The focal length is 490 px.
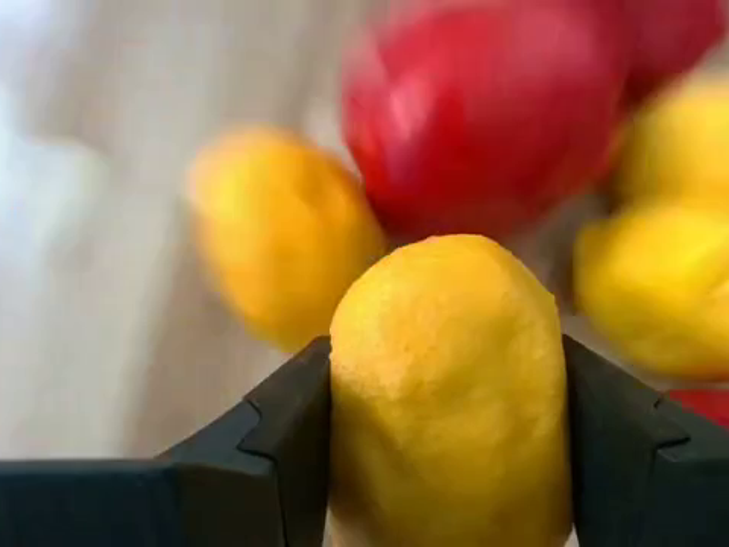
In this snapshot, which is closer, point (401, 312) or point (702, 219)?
point (401, 312)

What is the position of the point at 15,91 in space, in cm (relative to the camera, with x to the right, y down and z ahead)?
(-15.5, -8.1, 22.7)

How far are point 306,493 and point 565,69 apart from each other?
0.131 metres

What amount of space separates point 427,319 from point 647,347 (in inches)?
4.25

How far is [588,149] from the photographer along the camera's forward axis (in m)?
0.146

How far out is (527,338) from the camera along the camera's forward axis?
8.3 centimetres

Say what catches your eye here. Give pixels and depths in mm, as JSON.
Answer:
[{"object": "lemon", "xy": [447, 398], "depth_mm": 79}]

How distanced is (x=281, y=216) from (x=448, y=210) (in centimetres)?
5.0

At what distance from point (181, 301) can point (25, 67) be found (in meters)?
0.136

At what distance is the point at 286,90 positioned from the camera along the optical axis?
22.0cm

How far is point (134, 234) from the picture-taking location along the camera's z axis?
0.677ft

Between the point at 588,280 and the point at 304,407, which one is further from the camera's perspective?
the point at 588,280

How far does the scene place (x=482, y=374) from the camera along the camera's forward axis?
8.0 cm

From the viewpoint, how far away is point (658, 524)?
0.200 ft

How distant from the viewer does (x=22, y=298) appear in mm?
202

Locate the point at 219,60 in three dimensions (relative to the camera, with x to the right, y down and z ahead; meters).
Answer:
(-0.065, -0.096, 0.226)

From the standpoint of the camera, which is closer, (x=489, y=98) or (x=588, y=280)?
(x=489, y=98)

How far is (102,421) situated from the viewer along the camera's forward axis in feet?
0.616
